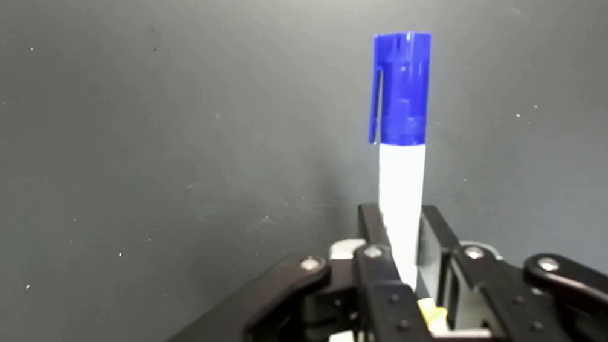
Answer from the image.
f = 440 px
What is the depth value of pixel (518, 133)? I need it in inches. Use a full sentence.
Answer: The estimated depth of pixel (518, 133) from the camera is 11.3 inches.
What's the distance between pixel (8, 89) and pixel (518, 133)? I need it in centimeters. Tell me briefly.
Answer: Straight-line distance, pixel (8, 89) to pixel (518, 133): 35.3 centimeters.
